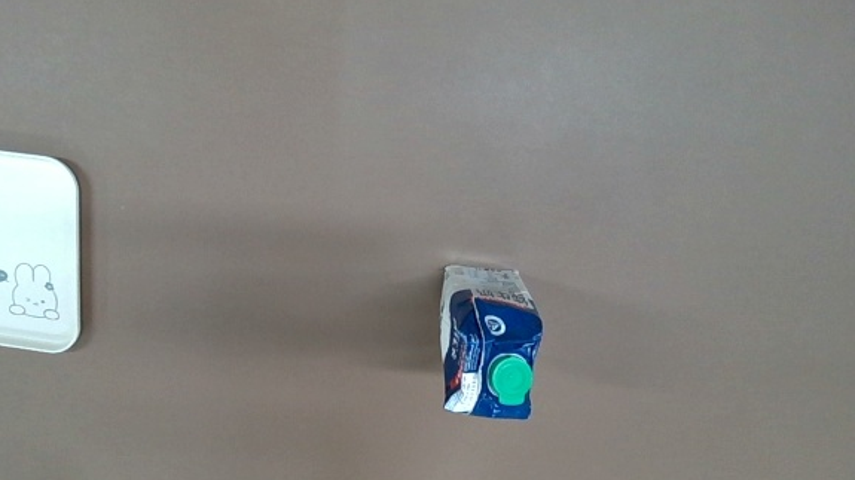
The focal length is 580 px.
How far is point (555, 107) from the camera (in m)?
0.554
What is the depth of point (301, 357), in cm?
64.2
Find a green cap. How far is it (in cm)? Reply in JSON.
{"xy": [509, 372], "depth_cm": 41.7}
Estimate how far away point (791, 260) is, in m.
0.571
